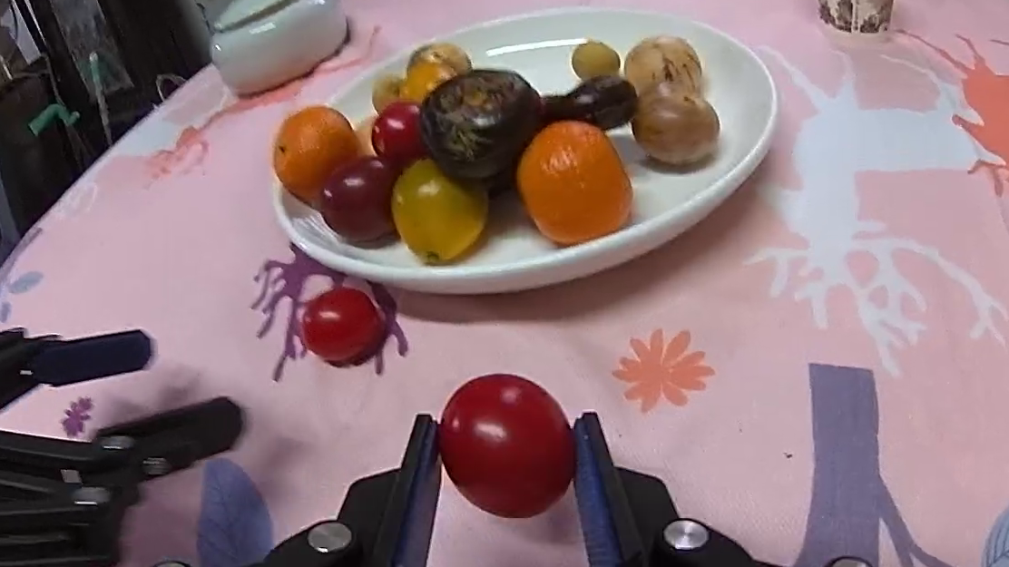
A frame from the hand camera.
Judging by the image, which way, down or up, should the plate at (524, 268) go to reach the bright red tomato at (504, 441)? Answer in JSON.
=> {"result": "down"}
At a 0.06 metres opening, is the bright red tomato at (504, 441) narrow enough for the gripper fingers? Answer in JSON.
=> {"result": true}
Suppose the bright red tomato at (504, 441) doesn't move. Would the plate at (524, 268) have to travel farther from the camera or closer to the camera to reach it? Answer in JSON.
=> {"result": "closer"}
